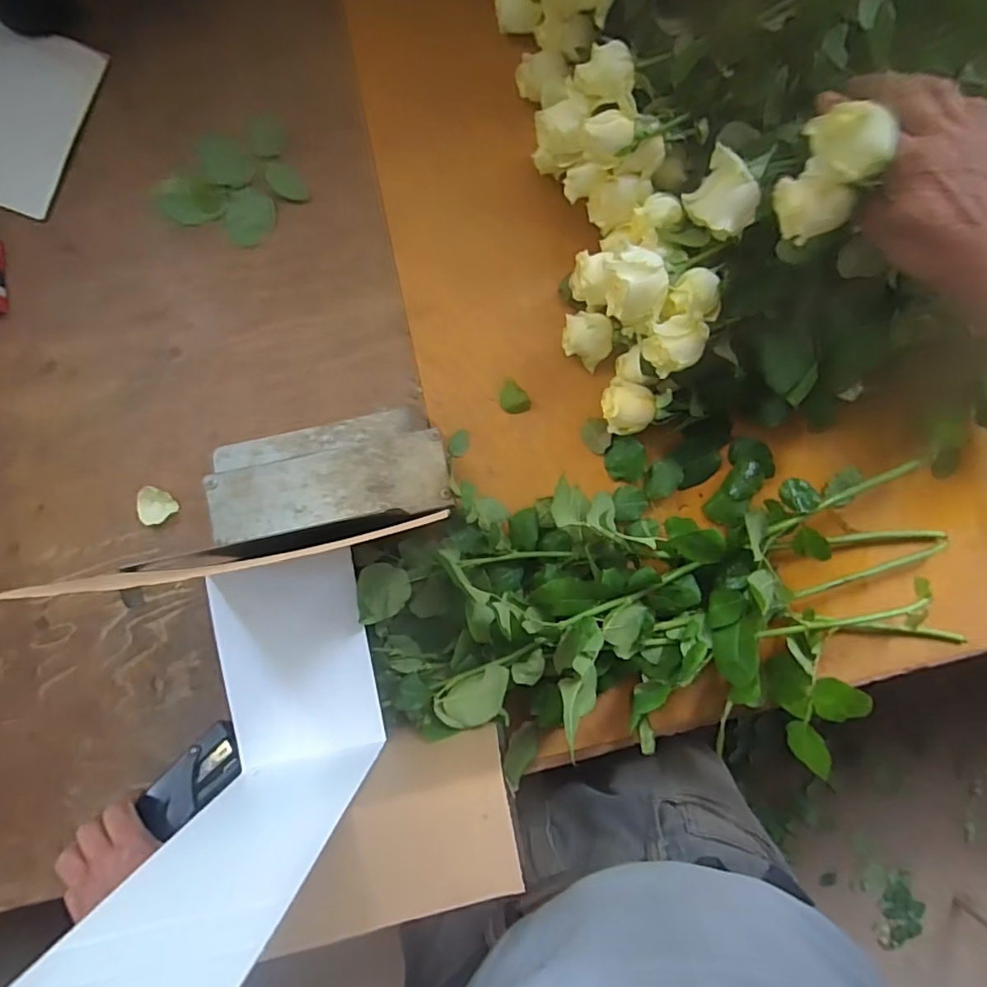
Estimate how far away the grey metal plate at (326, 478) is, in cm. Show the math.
Opposite edges: (206, 494), (446, 455)
Physical size ≈ 22.8 cm
Size in pixels = sqrt((446 - 206)^2 + (494 - 455)^2) = 243 px
Focal length ≈ 580 px
Depth = focal length * physical size / size in pixels = 580 * 22.8 / 243 = 54.4 cm
